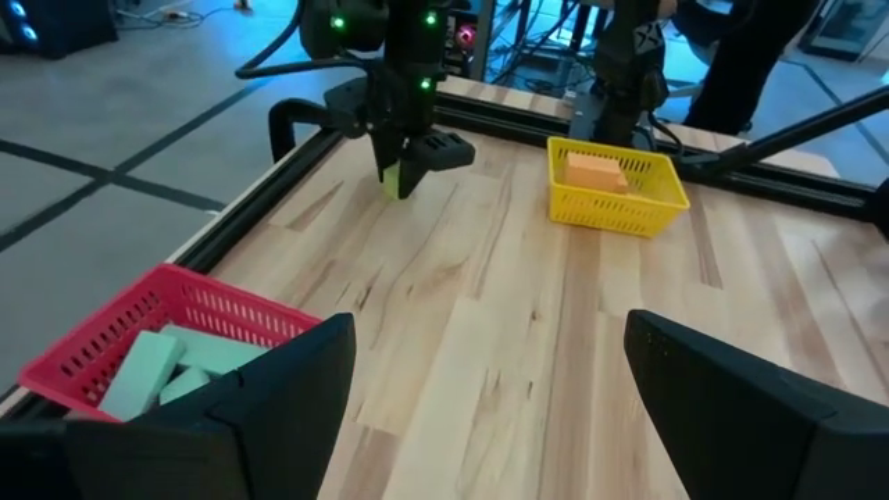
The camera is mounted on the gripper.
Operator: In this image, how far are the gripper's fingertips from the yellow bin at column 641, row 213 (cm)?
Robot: 44.0 cm.
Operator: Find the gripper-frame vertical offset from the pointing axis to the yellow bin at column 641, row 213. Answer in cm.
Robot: The up/down offset of the yellow bin at column 641, row 213 from the tool axis, in the gripper's frame, is 7.1 cm down.
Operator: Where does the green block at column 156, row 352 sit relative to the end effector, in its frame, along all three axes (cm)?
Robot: Move the gripper 21.8 cm left, 11.7 cm down and 17.6 cm forward.
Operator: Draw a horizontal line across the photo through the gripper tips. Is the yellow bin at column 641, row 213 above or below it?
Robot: In the photo, the yellow bin at column 641, row 213 is above the gripper tips.
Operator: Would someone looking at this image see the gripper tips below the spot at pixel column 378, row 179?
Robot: Yes.
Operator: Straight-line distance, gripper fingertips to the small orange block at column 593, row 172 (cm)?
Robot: Roughly 44.5 cm.
